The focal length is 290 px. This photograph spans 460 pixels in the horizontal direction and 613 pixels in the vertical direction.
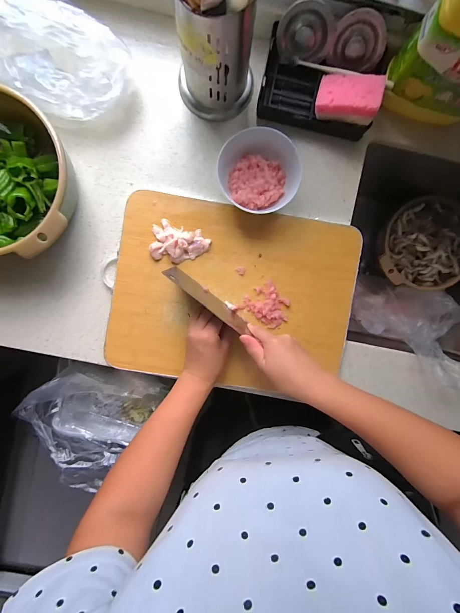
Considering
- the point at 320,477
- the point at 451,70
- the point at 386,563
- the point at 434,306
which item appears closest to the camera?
the point at 386,563

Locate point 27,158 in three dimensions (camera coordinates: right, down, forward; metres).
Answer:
(-0.303, -0.223, 0.430)

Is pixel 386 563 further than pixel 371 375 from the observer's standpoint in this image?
No

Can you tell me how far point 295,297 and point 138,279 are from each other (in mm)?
263

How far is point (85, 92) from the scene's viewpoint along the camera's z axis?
1.415 feet

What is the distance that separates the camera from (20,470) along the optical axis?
52.33 inches

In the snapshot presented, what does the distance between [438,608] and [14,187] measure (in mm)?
623

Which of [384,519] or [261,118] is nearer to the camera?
[384,519]

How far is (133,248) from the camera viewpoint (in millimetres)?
469

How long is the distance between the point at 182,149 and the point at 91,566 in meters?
0.542

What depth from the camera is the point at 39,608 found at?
0.724ft

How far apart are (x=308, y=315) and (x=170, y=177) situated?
32.9 centimetres

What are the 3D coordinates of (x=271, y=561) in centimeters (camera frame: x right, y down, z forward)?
(2.8, 17.3, 19.4)

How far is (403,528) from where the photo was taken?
0.656ft

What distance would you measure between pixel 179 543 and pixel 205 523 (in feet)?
0.072

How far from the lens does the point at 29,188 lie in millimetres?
425

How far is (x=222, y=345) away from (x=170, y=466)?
17.2cm

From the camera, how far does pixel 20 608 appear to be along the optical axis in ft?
0.742

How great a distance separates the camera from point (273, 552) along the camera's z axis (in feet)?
0.655

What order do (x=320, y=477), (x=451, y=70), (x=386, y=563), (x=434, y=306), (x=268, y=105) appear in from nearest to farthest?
(x=386, y=563), (x=320, y=477), (x=451, y=70), (x=268, y=105), (x=434, y=306)

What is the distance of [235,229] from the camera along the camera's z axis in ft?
1.561

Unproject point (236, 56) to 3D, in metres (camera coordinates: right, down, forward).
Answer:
(0.009, -0.335, 0.384)
